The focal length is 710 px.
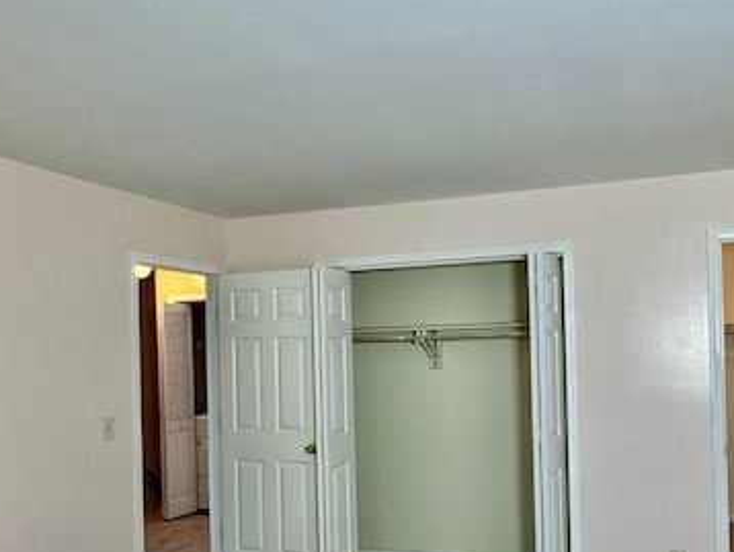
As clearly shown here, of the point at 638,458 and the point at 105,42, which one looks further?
the point at 638,458

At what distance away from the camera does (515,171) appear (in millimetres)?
3726

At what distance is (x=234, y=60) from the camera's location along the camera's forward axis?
7.74 ft

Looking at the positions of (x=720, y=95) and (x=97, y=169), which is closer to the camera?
(x=720, y=95)

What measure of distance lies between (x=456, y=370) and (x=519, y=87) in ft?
9.25

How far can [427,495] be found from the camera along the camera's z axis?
5.06 m

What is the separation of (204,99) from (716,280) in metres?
2.72

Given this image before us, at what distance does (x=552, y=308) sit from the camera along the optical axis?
13.2 feet

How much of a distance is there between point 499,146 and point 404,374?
2364 millimetres

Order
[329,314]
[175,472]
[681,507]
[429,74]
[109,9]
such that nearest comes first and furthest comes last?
[109,9] → [429,74] → [681,507] → [329,314] → [175,472]

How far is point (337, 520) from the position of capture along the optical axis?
4365mm

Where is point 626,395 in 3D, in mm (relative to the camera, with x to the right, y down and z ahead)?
(1453, 665, 3813)

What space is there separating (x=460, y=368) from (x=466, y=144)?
7.18 feet

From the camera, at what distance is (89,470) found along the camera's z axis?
12.1ft

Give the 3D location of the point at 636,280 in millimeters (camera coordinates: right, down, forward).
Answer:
(1505, 25, 3857)

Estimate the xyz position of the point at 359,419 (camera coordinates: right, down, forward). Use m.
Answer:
(-0.05, 1.10, 5.35)

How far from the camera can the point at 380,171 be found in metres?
3.73

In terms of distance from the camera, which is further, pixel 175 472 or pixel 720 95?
pixel 175 472

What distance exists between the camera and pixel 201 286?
7141 mm

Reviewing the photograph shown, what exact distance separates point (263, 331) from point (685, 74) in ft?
9.90

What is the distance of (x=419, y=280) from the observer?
5.21 meters

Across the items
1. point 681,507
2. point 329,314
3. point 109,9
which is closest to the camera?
point 109,9

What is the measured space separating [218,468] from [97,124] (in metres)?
2.62
